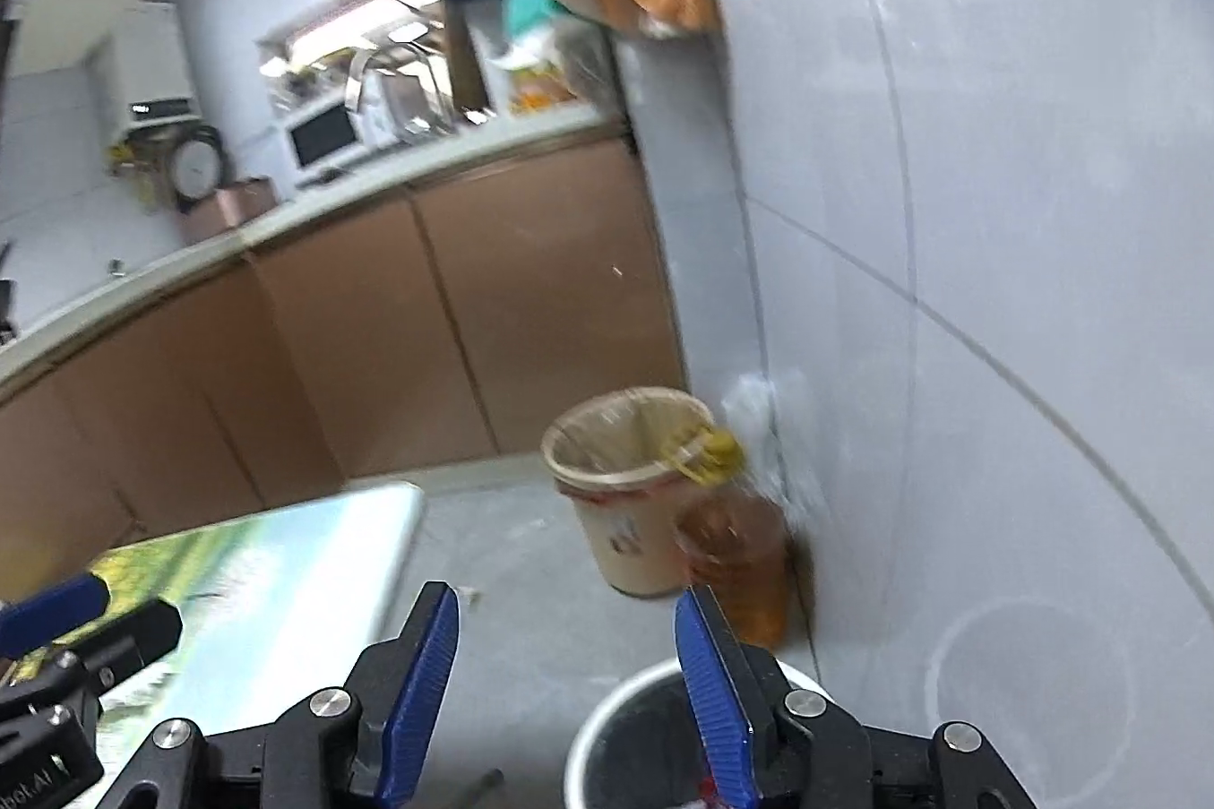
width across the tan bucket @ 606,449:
207 millimetres
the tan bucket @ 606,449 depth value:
985 millimetres
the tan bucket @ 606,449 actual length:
329 millimetres
